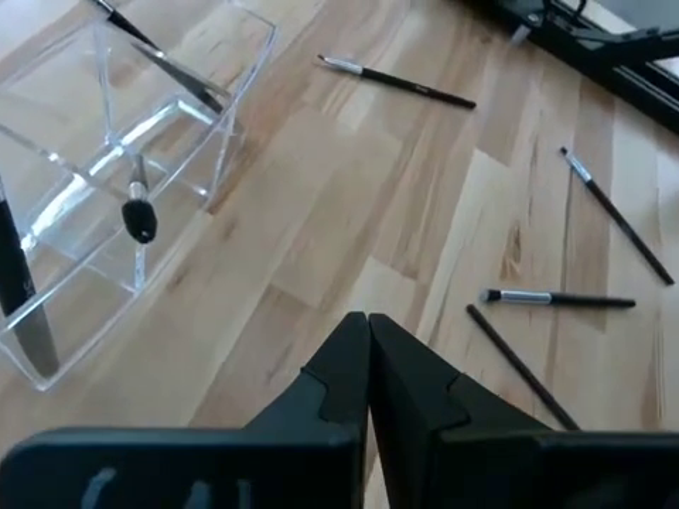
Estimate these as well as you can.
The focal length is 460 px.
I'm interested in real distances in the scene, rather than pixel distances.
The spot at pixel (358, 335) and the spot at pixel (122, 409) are 5.9 inches apart.
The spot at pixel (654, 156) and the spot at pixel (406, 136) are 11.3 inches apart.
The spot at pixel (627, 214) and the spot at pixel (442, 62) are 8.1 inches apart.
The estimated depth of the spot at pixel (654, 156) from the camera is 18.0 inches.
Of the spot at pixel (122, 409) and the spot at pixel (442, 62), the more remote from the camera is the spot at pixel (442, 62).
